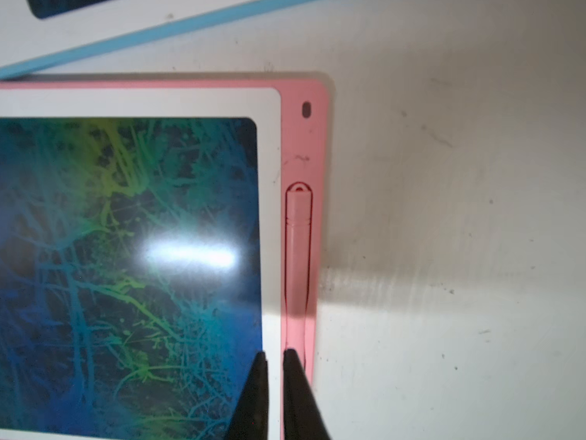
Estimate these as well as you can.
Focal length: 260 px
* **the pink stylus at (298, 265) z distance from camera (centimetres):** 11
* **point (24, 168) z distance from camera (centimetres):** 9
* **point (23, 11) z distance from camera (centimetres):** 8
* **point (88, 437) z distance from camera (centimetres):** 14
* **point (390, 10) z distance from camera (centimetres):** 9
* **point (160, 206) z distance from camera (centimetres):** 10
